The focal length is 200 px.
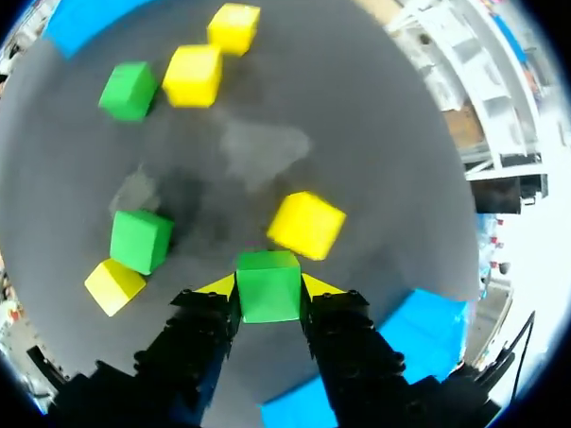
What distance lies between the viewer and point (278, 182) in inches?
5.10

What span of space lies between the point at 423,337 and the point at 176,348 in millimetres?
182

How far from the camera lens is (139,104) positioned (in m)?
0.092

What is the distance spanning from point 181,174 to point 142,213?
0.121ft

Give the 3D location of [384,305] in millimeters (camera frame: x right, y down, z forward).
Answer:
(93, 87, 157)

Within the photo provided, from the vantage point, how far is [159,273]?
11.6cm

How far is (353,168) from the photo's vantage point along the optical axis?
0.141m

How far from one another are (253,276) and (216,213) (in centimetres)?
5.6

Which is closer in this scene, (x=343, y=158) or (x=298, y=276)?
(x=298, y=276)

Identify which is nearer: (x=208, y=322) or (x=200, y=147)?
(x=208, y=322)

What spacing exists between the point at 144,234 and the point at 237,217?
0.060 metres

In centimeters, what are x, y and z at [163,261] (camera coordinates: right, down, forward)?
(-8.1, 3.2, 11.2)

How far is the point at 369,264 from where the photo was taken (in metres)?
0.149

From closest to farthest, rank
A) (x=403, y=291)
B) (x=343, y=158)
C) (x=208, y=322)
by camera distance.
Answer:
1. (x=208, y=322)
2. (x=343, y=158)
3. (x=403, y=291)

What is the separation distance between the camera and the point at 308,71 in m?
0.129

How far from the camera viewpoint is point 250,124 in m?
0.123

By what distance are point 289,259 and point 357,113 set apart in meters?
0.124

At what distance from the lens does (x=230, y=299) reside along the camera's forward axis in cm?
7.3

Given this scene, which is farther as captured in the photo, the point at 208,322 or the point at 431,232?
the point at 431,232

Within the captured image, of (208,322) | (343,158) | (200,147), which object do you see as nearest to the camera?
(208,322)

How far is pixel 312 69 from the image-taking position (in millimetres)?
129

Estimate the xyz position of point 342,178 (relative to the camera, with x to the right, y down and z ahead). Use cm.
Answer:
(4.1, -2.6, 13.9)
